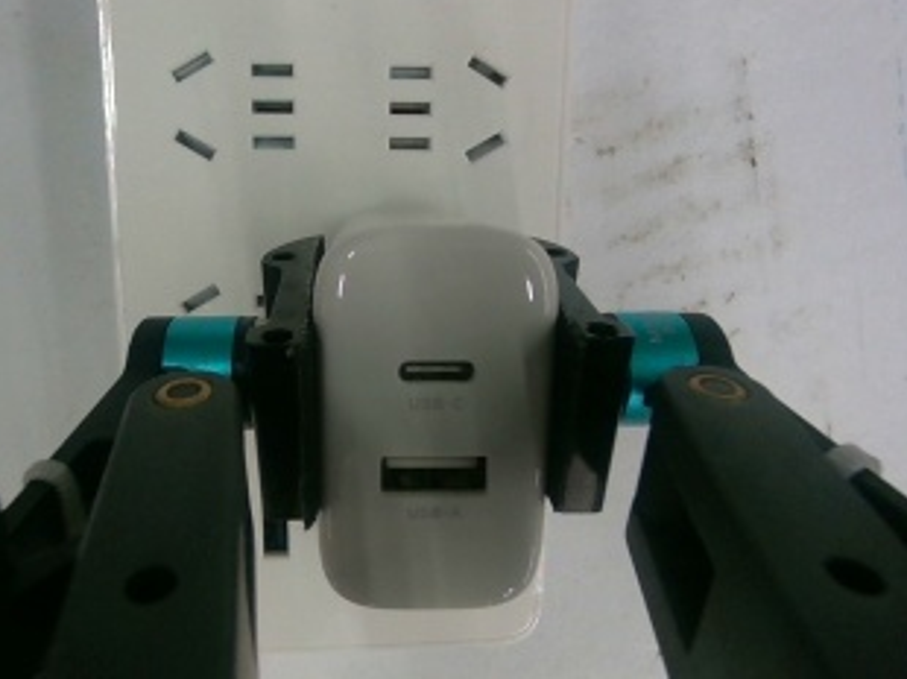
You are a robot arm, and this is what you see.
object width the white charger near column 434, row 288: 32 millimeters
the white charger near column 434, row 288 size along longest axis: 57 millimeters
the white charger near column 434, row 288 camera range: 86 millimeters
